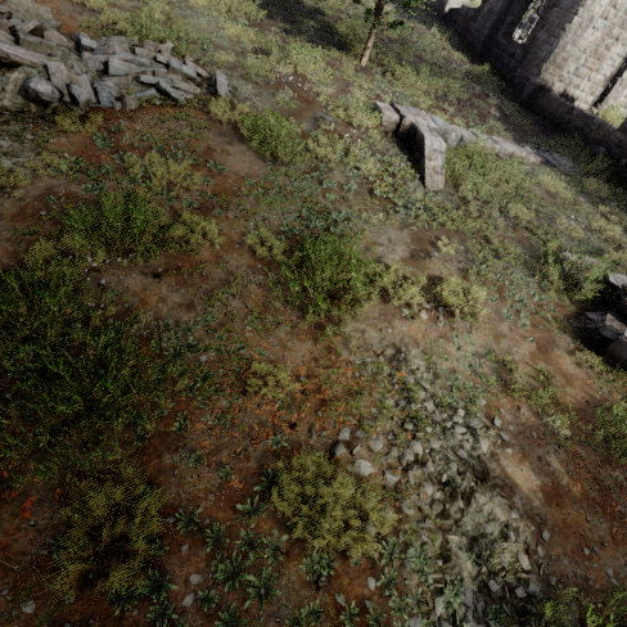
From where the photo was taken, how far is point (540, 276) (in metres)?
9.33

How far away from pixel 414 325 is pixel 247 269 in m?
3.24

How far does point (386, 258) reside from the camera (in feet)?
28.6

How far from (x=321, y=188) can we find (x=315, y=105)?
3.58m

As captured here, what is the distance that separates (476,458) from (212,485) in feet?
12.2

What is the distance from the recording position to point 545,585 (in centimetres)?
516

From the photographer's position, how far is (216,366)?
620cm

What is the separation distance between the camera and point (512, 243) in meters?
10.2

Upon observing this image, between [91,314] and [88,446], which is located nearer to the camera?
[88,446]

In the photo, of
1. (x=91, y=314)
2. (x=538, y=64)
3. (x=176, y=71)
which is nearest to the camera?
(x=91, y=314)

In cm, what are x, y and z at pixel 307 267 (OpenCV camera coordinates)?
(-8, -83, 732)

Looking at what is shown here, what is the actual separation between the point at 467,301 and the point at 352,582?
555 cm

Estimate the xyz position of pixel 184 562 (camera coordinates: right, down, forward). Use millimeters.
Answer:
(-1337, 2603, 4679)

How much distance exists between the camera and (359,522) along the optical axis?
5.25 m

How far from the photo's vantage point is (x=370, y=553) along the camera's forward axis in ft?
16.2

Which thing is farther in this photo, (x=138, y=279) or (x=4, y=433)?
(x=138, y=279)

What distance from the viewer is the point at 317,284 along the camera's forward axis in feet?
24.3

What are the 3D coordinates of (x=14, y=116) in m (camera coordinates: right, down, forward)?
(-5.67, -3.80, 8.07)

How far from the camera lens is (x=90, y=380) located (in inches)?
221

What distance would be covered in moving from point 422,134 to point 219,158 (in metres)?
6.01

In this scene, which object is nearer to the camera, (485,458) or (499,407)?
(485,458)

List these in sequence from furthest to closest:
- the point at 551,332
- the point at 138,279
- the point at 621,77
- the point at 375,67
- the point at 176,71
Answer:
1. the point at 621,77
2. the point at 375,67
3. the point at 176,71
4. the point at 551,332
5. the point at 138,279

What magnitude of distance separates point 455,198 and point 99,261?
29.6ft
